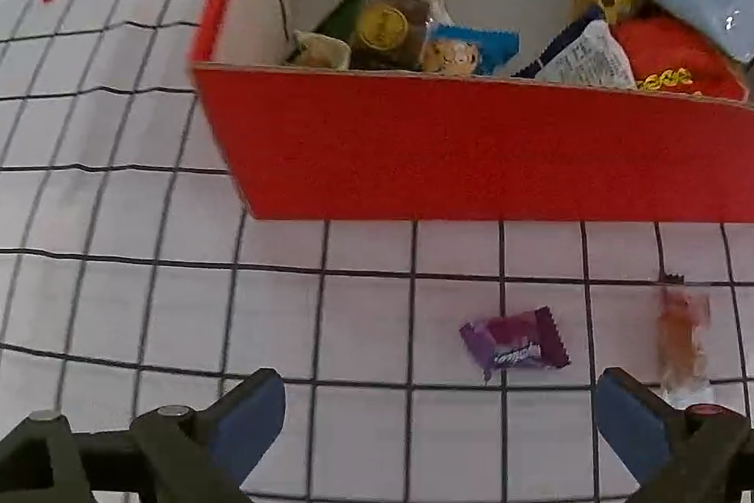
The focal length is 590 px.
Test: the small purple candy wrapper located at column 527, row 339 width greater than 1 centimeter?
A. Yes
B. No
A.
